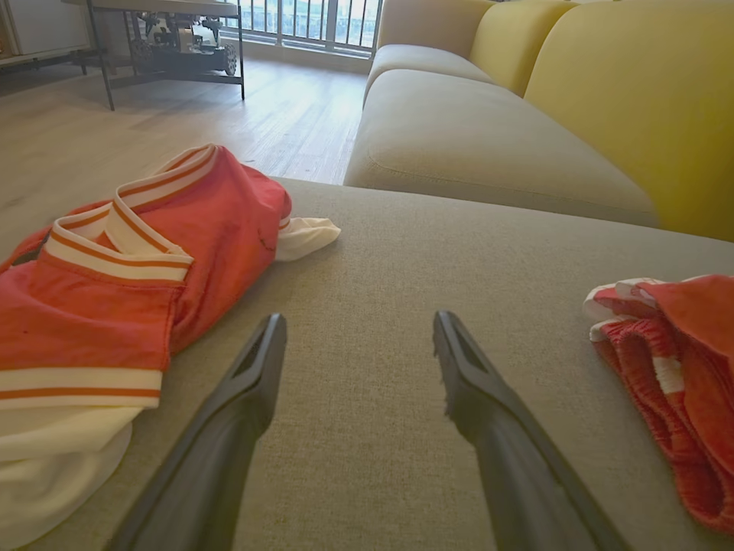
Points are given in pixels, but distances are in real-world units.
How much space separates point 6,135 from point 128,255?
180.0cm

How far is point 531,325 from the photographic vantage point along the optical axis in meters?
0.265

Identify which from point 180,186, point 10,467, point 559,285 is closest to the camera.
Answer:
point 10,467

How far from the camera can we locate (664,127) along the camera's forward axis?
0.749 meters

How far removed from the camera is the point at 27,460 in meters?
0.138

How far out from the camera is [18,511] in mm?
132

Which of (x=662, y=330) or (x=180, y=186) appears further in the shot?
(x=180, y=186)

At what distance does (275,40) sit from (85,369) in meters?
4.163

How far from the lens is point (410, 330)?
24.8cm

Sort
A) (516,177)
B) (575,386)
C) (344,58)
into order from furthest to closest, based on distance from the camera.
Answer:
1. (344,58)
2. (516,177)
3. (575,386)

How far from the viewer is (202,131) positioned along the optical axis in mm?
1669

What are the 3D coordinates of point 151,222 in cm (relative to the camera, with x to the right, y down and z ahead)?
(-13.5, -3.4, 23.2)

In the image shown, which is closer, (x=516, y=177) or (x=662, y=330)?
(x=662, y=330)

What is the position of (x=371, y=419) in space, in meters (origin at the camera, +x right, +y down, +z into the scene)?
(0.003, 0.076, 0.195)

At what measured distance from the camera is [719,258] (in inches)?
16.14

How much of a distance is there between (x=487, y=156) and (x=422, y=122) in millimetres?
205

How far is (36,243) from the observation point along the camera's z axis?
0.793 ft

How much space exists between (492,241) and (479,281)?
0.077 m

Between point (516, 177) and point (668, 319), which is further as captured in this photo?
point (516, 177)

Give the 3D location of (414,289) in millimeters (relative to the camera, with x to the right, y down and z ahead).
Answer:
(36, 11, 283)

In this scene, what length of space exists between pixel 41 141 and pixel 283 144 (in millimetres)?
923

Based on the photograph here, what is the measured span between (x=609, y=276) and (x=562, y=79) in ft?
3.823

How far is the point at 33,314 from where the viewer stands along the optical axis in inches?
6.52
